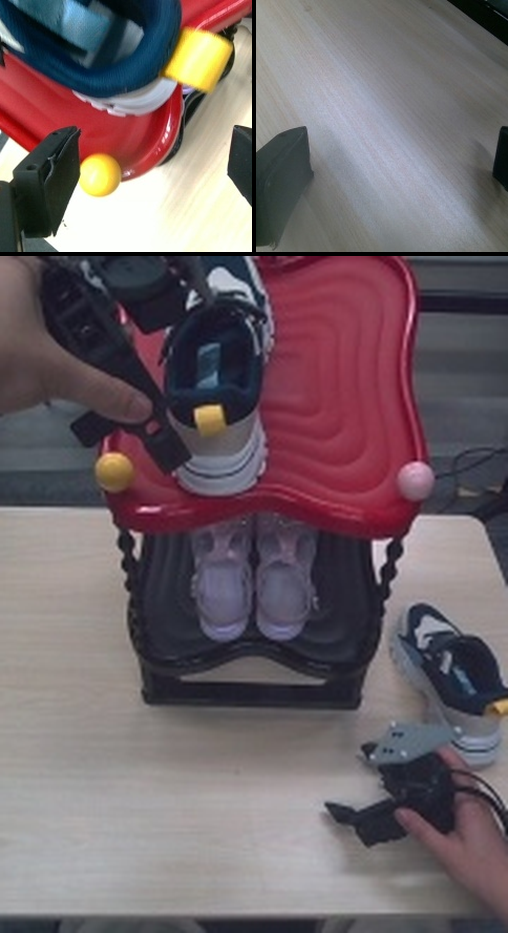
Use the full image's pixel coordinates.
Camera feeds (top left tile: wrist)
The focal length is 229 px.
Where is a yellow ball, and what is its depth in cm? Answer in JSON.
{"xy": [100, 174], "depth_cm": 15.7}
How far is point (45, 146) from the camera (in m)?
0.08
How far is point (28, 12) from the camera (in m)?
0.12
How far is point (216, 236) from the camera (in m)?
0.46
